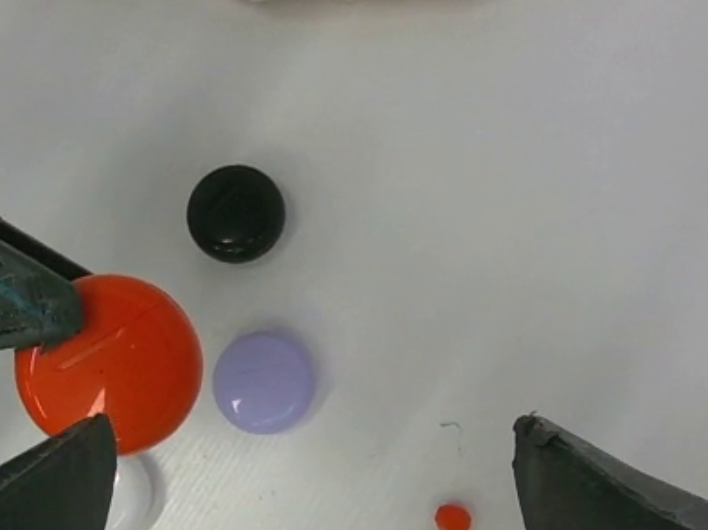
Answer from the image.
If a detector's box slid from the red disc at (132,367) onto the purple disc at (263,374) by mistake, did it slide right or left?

right

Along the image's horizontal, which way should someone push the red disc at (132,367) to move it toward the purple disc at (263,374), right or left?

right

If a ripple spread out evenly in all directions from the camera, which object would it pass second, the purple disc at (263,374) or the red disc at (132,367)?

the purple disc

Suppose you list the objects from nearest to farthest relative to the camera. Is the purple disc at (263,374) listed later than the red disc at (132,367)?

yes

